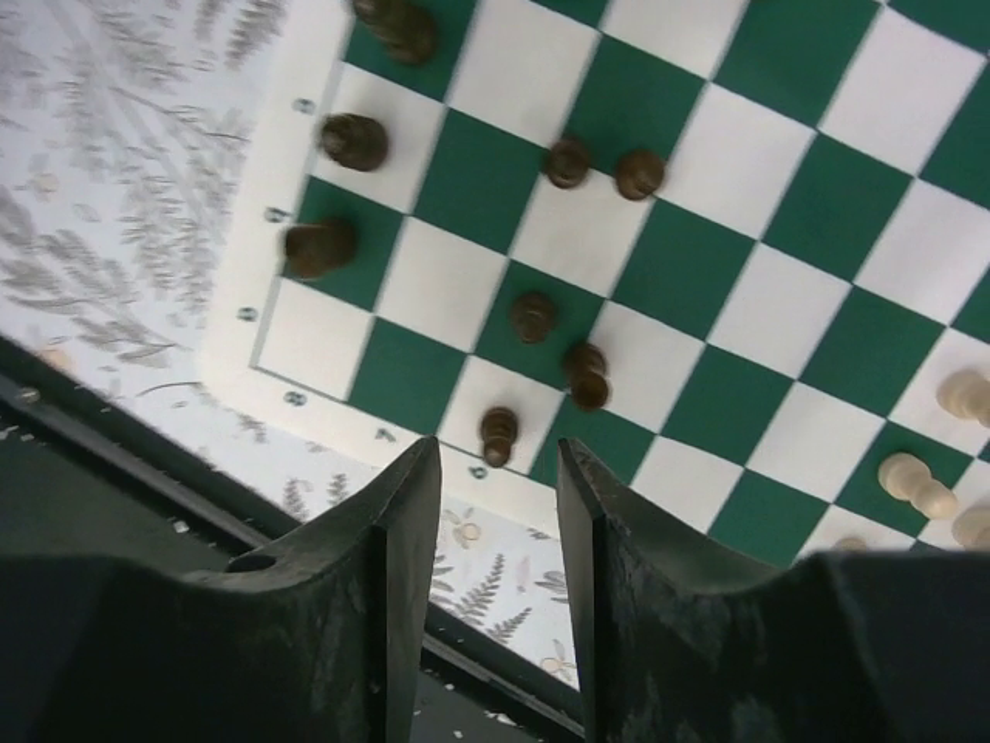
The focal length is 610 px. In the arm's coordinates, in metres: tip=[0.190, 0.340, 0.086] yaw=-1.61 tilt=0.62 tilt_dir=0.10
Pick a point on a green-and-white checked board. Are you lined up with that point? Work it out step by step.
Green-and-white checked board: pixel (781, 308)
Going straight down, the gripper lands at: (516, 380)
Gap right in the picture ≈ 0.092 m
Gap up in the picture ≈ 0.027 m
Picture right, in the arm's axes = (cos(yaw), sin(yaw)) = (cos(-1.61), sin(-1.61)) = (-0.039, -0.999)
Picture up, in the arm's axes = (-sin(yaw), cos(yaw)) = (0.999, -0.039)
Move = gap right · picture right + gap up · picture up = 0.092 · (-0.039, -0.999) + 0.027 · (0.999, -0.039) = (0.023, -0.093) m
Goal = tip + move = (0.190, 0.340) + (0.023, -0.093) = (0.213, 0.247) m
Distance to move = √(0.023² + (-0.093)²) = 0.096 m
Lined up (within 0.02 m)? 0.096 ≥ 0.02, so no
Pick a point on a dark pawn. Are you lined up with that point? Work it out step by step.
Dark pawn: pixel (351, 140)
Going straight down, the gripper lands at: (516, 380)
Gap right in the picture ≈ -0.042 m
Gap up in the picture ≈ 0.077 m
Picture right, in the arm's axes = (cos(yaw), sin(yaw)) = (cos(-1.61), sin(-1.61)) = (-0.039, -0.999)
Picture up, in the arm's axes = (-sin(yaw), cos(yaw)) = (0.999, -0.039)
Move = gap right · picture right + gap up · picture up = -0.042 · (-0.039, -0.999) + 0.077 · (0.999, -0.039) = (0.079, 0.039) m
Goal = tip + move = (0.190, 0.340) + (0.079, 0.039) = (0.269, 0.379) m
Distance to move = √(0.079² + 0.039²) = 0.088 m
Lined up (within 0.02 m)? 0.088 ≥ 0.02, so no
